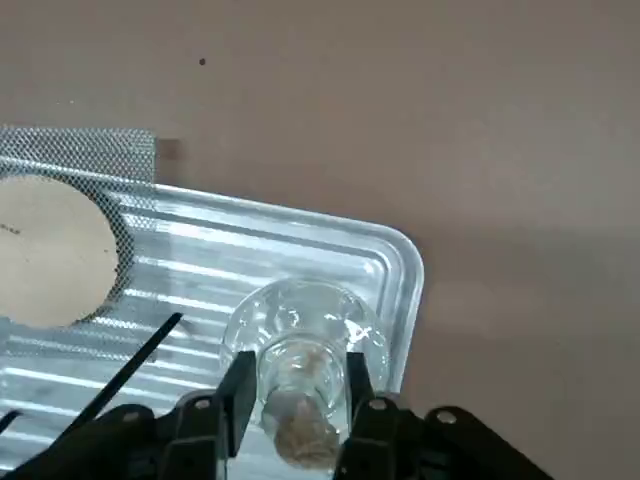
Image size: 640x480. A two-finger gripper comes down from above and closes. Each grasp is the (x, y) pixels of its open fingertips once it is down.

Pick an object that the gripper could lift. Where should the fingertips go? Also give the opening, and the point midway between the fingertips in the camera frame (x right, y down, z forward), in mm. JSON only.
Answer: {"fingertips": [[108, 347], [163, 372]], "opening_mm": 28, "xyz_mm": [-87, 54, 180]}

